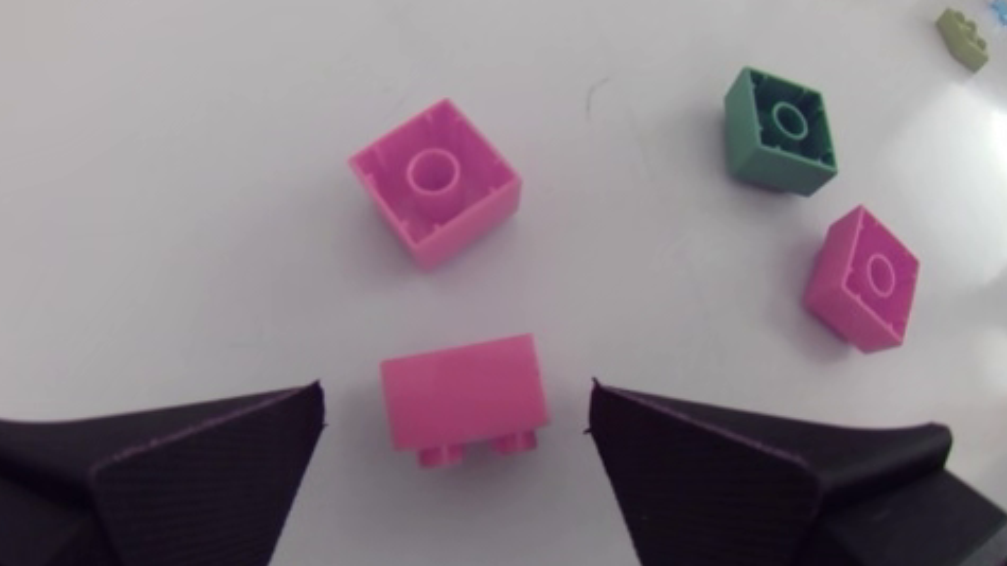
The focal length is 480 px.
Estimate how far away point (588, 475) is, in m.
0.11
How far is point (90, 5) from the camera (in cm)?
19.6
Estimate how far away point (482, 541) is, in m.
0.11
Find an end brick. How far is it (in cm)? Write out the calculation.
Pixel: (465, 397)
Endpoints: (388, 417), (540, 389)
Span in pixels = sqrt((540 - 388)**2 + (417 - 389)**2) = 155 px
Physical span ~ 3.0 cm
Distance = focal length * physical span / span in pixels = 480 * 3.0 / 155 = 9.3 cm
